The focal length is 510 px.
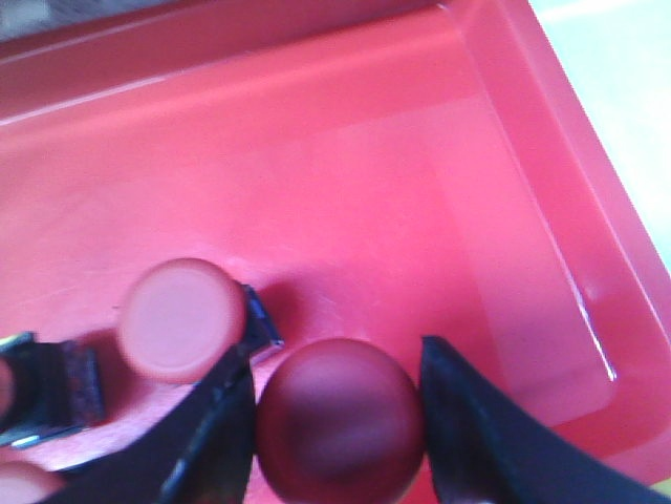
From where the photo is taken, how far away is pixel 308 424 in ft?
0.34

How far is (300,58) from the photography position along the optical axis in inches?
10.57

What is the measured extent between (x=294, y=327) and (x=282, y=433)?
12.8cm

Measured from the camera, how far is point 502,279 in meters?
0.23

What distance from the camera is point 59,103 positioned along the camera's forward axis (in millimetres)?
261

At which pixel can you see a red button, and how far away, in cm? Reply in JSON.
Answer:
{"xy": [341, 421], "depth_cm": 10.4}

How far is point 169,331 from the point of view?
0.510 ft

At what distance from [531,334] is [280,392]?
0.509 ft

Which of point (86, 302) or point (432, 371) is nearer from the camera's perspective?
point (432, 371)

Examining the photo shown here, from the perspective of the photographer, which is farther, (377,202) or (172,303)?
(377,202)

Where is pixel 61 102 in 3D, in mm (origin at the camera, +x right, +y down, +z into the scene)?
(-135, -69, 261)

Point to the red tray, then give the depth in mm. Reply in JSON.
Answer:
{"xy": [419, 158], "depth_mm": 252}

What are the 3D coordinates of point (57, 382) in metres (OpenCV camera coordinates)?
(-0.103, 0.054, 0.196)

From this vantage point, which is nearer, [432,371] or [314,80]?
[432,371]

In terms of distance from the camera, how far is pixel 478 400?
8.4 cm

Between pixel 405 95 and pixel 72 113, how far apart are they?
0.549ft

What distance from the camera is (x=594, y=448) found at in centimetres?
20.0

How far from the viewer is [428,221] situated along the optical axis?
0.24m

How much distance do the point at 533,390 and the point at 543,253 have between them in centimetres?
6.1
